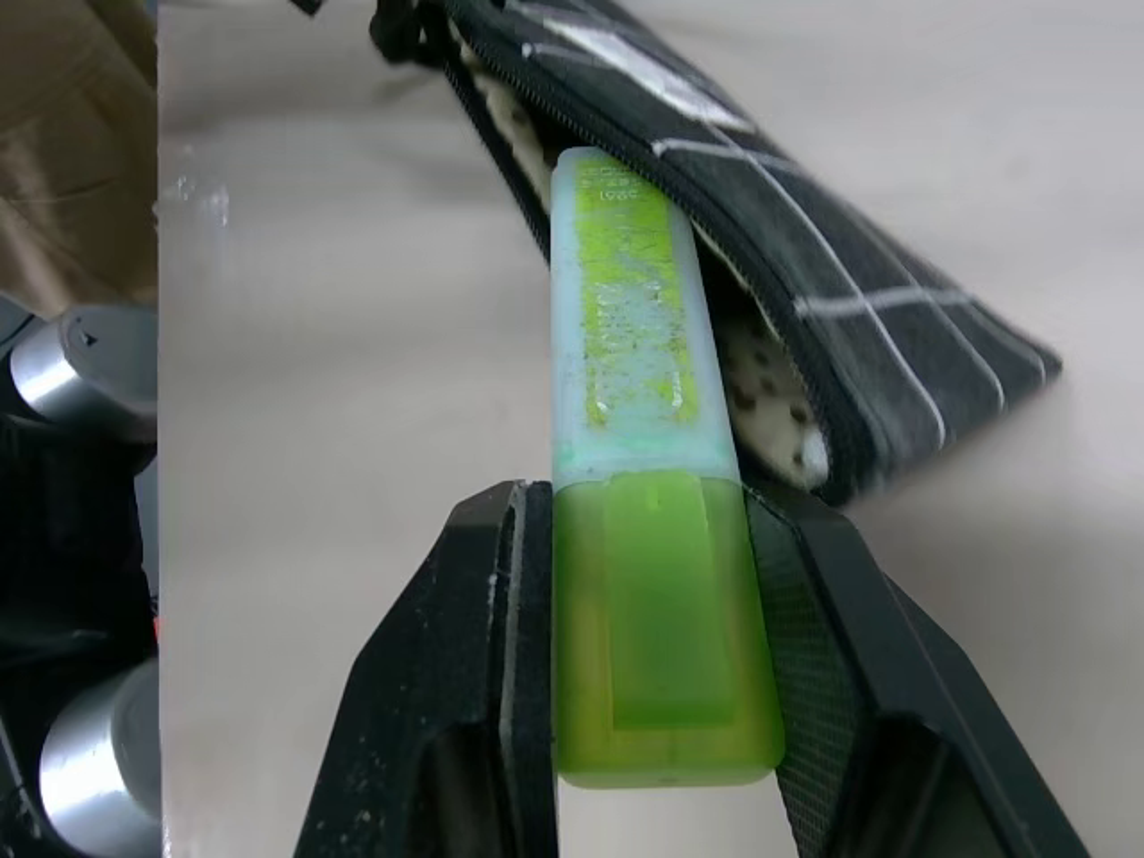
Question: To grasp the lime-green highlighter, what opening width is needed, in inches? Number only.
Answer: 0.9

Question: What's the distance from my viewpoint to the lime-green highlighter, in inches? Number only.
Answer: 2.9

